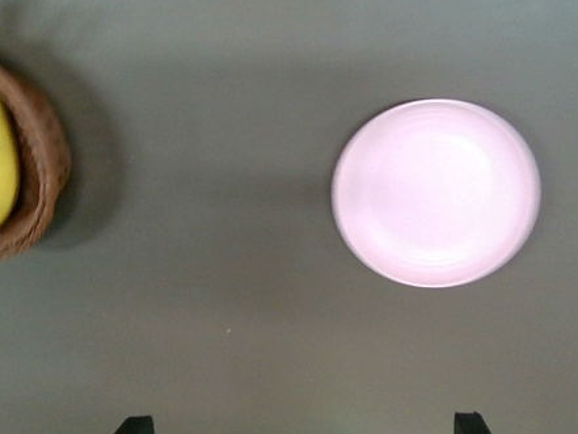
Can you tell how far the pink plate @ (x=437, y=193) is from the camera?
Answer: 19.7 inches
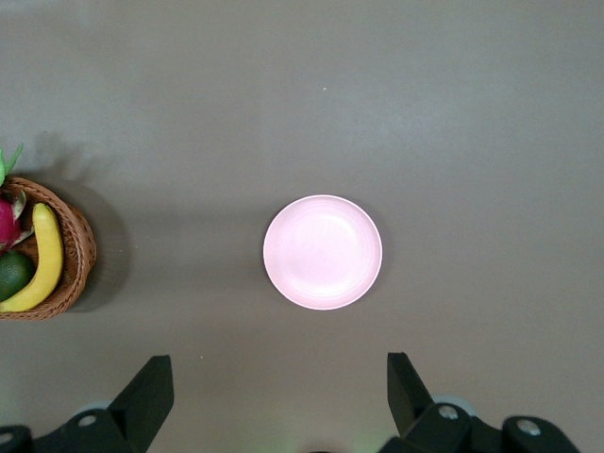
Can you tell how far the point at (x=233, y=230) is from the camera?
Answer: 24.9 inches
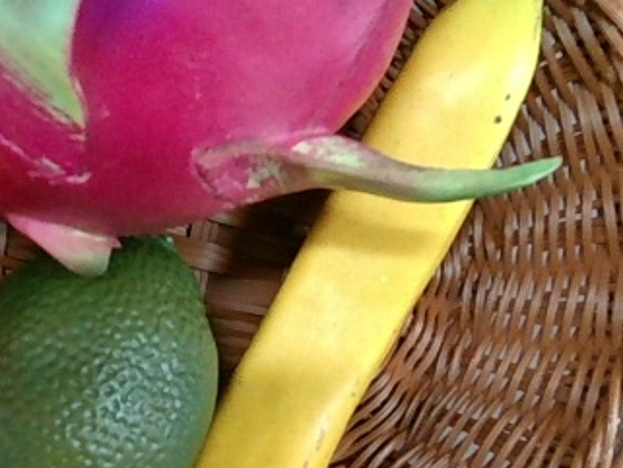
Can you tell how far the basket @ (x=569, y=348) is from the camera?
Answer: 9.1 inches
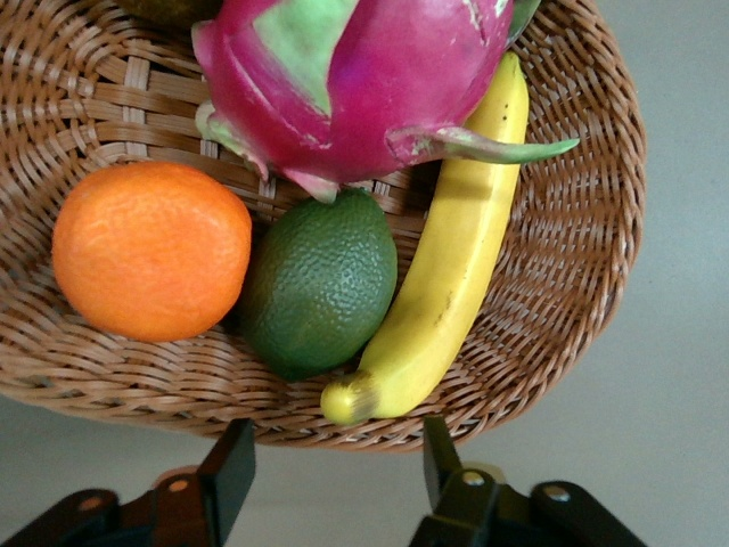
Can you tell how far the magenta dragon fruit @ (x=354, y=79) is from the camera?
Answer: 5.3 inches
